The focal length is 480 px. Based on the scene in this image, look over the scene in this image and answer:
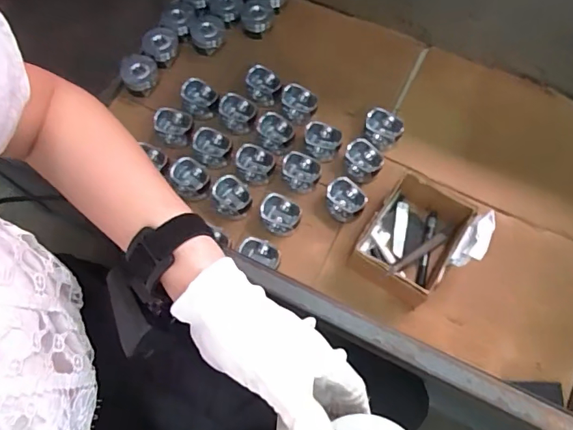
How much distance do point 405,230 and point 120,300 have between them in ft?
2.195

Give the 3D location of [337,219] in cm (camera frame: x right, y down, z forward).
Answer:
(10.0, 1.0, 93.8)

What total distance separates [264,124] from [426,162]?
343 mm

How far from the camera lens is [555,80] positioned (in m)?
1.054

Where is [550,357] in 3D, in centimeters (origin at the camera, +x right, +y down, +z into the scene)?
(47.4, 25.5, 86.2)

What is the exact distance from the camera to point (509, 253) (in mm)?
949

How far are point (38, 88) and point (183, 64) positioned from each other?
0.729 meters

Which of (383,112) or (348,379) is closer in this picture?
(348,379)

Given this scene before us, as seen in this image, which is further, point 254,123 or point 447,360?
point 254,123

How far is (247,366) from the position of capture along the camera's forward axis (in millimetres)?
273

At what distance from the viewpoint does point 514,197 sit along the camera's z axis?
962 mm

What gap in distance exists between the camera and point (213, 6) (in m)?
1.074

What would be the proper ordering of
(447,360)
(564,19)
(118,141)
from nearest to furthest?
1. (118,141)
2. (447,360)
3. (564,19)

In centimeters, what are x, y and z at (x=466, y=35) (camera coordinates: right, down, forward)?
(38.4, -38.3, 102.4)

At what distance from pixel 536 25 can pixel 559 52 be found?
0.251 ft

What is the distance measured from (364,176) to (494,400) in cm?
61.4

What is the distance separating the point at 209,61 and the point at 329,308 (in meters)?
0.803

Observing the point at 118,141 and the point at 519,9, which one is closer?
the point at 118,141

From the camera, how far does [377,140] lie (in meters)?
0.983

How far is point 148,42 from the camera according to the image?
1.005 meters

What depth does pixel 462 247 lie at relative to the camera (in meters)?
0.817

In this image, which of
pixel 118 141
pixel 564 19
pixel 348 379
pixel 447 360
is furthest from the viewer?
pixel 564 19

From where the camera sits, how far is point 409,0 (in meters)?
1.029
